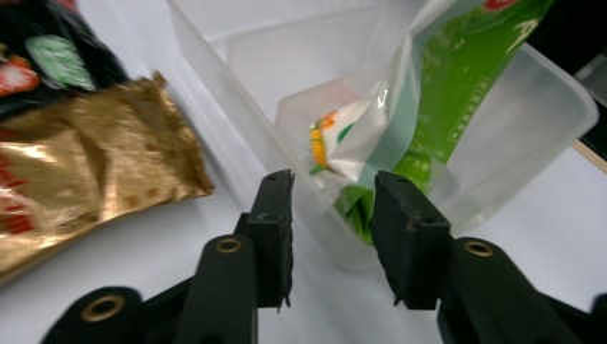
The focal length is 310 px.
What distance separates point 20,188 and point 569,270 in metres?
0.321

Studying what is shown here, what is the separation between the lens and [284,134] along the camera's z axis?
6.33 inches

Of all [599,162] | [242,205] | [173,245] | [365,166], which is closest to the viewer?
[365,166]

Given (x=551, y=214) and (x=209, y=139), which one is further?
(x=551, y=214)

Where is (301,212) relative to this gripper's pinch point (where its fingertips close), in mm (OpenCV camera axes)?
(-10, 17, 65)

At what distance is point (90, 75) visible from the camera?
7.01 inches

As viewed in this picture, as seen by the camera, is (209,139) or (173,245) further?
(209,139)

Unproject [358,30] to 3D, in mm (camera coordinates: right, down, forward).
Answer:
(42, -106, 233)

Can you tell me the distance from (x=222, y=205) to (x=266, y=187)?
0.100 m

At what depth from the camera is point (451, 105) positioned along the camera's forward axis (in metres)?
0.146

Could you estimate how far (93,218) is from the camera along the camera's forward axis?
0.138 meters

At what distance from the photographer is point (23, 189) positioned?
134 mm

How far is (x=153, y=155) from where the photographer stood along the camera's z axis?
0.156m

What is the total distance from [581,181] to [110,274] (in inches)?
14.02

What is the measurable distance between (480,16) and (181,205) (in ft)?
0.558

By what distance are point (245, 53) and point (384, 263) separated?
5.73 inches

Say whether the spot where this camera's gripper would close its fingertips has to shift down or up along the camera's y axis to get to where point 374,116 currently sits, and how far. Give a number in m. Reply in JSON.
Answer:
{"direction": "up", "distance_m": 0.027}

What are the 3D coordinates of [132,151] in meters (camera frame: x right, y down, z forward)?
(-0.084, -0.010, 0.153)

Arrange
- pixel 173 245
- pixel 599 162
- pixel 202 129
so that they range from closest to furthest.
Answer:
1. pixel 173 245
2. pixel 202 129
3. pixel 599 162

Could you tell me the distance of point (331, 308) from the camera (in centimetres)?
16.5

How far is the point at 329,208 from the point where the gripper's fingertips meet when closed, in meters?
0.029

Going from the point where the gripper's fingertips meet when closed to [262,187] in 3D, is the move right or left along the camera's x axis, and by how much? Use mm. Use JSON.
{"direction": "left", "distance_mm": 21}

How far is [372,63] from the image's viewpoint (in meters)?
0.260

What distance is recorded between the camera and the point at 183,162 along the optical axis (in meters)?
0.162

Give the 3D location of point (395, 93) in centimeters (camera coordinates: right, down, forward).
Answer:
(3.3, -2.7, 11.0)

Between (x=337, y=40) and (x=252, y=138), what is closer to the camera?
(x=252, y=138)

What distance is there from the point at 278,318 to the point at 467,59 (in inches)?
5.95
